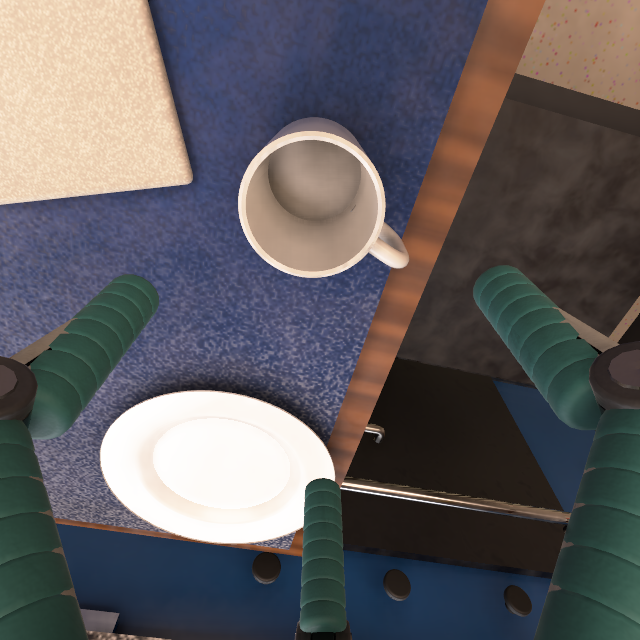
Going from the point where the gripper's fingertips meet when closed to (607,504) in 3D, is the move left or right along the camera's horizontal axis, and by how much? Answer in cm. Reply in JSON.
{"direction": "right", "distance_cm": 3.9}

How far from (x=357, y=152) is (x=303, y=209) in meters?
0.111

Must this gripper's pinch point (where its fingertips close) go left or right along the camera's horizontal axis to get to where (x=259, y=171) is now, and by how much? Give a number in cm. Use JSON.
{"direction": "left", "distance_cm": 3.6}

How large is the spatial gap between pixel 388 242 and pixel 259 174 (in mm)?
99

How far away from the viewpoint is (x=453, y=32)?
25.7cm

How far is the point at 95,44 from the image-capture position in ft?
0.823

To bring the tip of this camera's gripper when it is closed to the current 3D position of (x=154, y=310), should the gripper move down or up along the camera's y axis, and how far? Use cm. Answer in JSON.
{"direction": "up", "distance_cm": 1.8}

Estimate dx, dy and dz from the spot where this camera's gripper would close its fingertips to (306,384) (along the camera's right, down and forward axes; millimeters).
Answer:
(-13, 49, 280)

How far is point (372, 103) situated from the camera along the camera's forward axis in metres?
0.278

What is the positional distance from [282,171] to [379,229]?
109mm

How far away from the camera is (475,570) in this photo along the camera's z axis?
74.7 cm

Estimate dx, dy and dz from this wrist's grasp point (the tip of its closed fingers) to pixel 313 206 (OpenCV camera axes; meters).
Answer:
(-0.004, -0.102, 0.180)

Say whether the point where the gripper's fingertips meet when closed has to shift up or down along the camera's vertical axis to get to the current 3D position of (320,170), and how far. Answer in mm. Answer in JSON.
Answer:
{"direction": "up", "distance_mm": 125}

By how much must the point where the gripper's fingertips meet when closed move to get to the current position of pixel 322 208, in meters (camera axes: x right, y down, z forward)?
(0.002, -0.101, 0.181)

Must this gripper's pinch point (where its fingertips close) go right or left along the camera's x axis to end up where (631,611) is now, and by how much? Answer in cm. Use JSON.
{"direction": "right", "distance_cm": 3.6}

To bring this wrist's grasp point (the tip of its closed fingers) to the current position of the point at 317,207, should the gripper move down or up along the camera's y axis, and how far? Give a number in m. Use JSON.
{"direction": "up", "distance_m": 0.102}

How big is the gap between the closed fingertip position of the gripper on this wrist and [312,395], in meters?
0.295

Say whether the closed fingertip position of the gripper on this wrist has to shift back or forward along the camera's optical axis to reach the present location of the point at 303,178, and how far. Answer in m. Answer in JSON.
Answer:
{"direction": "forward", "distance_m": 0.169}

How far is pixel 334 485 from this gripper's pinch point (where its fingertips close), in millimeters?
53

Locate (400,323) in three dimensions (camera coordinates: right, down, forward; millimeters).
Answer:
(77, 3, 388)
